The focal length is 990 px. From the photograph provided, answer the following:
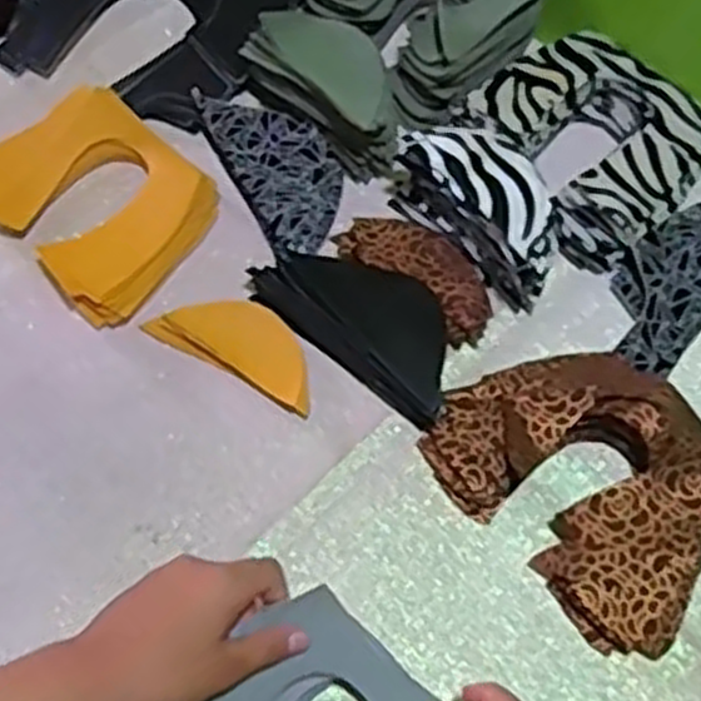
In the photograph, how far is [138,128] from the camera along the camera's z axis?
0.71 meters

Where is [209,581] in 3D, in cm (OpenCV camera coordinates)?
(-7.1, 11.6, 50.4)

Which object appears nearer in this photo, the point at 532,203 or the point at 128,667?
the point at 128,667

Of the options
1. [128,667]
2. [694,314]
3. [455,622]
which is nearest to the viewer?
[128,667]

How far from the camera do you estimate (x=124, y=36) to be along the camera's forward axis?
78.0cm

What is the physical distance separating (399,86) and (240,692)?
1.513 feet

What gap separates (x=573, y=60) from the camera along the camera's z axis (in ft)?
2.37

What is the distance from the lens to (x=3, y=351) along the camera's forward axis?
2.169ft

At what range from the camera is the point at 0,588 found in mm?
590

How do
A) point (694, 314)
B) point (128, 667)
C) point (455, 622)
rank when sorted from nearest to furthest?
point (128, 667) < point (455, 622) < point (694, 314)

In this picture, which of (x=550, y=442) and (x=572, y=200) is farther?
(x=572, y=200)

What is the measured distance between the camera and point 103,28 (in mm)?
776

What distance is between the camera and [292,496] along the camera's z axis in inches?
24.64

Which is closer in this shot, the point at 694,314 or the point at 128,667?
the point at 128,667

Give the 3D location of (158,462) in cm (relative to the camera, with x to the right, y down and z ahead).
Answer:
(-12.3, 7.1, 63.6)

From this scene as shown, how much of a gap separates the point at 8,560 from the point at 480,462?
29.0 centimetres

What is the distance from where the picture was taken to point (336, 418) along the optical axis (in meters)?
0.65

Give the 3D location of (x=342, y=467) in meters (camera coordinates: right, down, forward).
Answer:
(-0.005, 0.074, 0.631)

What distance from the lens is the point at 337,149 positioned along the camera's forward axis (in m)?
0.72

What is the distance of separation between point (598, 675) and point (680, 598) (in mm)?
65

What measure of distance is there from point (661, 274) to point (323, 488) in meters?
0.27

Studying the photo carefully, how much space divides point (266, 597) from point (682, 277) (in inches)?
13.78

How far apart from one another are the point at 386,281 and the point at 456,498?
15.3 cm
